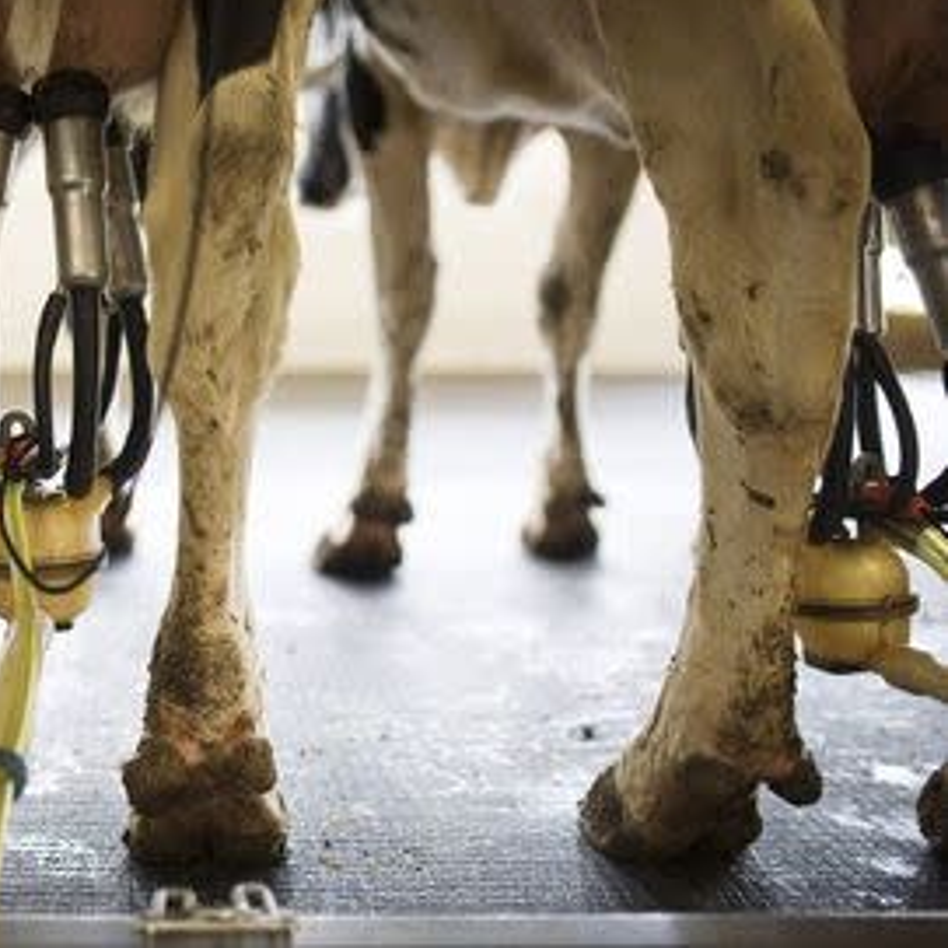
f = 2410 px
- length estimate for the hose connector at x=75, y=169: 0.15 meters
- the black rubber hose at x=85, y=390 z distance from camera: 1.67 meters
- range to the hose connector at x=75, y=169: 1.70 meters
